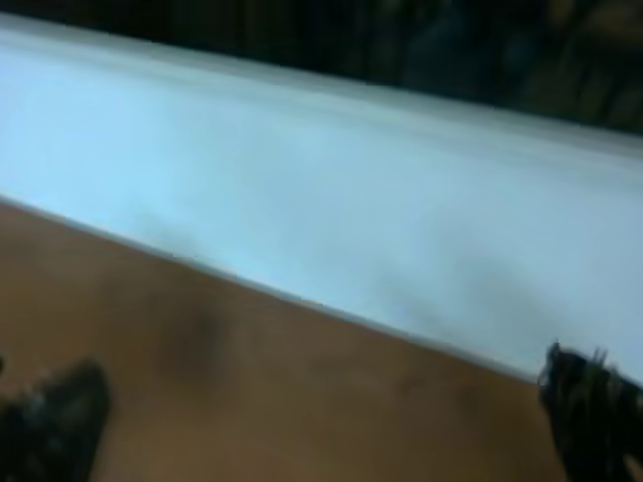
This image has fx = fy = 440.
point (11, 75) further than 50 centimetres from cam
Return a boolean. True
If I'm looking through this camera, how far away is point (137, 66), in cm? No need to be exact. About 58 centimetres
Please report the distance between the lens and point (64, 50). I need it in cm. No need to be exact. About 60 centimetres
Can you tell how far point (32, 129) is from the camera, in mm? About 743 millimetres
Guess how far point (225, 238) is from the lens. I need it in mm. About 747 millimetres
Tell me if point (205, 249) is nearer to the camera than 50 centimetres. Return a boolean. False
